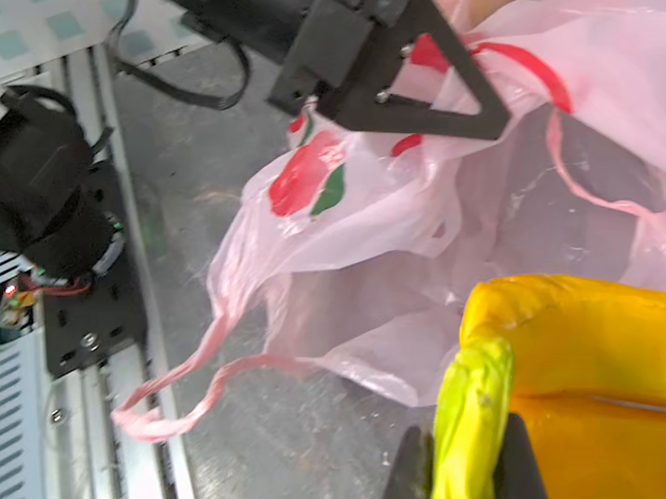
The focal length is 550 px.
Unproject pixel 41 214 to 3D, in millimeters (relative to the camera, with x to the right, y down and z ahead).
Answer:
(-194, -27, 430)

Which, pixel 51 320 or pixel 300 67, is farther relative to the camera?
pixel 51 320

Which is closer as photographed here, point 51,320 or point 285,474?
point 285,474

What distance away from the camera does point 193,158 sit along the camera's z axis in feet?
1.939

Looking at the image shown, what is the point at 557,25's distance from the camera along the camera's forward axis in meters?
0.249

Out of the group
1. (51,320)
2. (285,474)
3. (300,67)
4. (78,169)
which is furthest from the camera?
(51,320)

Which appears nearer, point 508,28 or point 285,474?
point 508,28

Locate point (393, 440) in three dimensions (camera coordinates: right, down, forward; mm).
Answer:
(45, 120, 397)

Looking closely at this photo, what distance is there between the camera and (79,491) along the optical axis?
44.0 cm

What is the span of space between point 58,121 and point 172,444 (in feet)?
0.749

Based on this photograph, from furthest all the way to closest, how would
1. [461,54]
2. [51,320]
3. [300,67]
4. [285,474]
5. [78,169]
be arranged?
1. [51,320]
2. [78,169]
3. [285,474]
4. [461,54]
5. [300,67]

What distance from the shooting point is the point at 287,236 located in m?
0.311

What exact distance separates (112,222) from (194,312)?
11.5 cm

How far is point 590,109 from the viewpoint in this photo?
9.29 inches

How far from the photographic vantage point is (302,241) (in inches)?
11.98

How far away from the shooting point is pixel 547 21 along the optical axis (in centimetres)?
25.4

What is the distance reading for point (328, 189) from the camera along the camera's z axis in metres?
0.301

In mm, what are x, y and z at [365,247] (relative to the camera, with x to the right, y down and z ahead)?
(19, -2, 293)

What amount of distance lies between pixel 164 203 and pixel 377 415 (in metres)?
0.289

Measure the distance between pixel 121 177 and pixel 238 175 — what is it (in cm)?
11.8

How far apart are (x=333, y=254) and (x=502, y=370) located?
0.720ft

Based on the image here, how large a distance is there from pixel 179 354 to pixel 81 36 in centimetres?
44.4

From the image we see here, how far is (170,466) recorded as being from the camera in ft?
1.436
